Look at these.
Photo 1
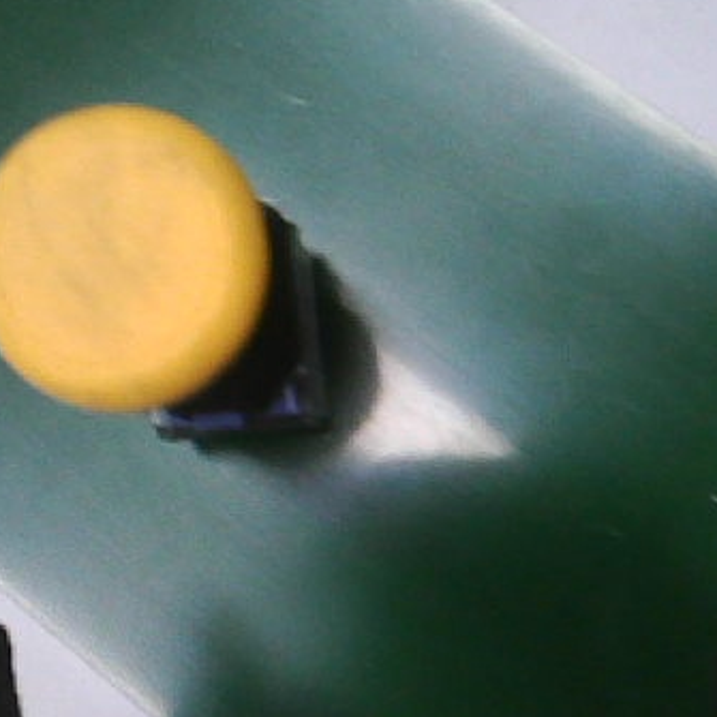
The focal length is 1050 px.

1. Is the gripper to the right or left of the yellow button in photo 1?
Right
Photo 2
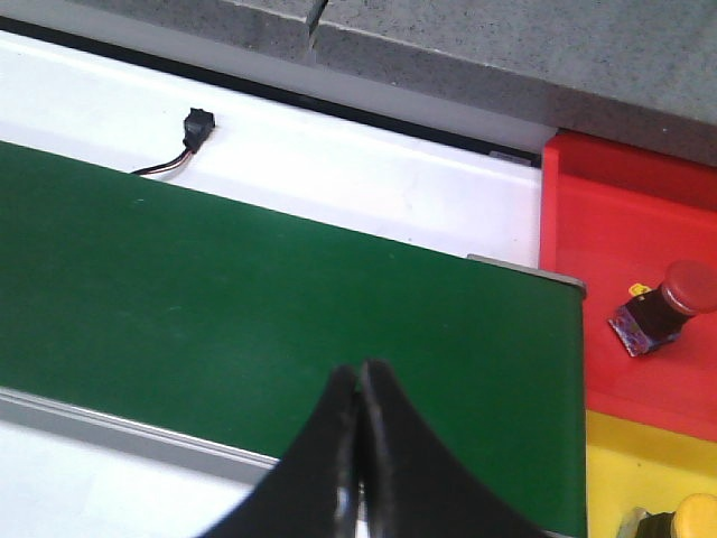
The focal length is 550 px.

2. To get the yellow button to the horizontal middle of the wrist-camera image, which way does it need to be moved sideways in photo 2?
Left
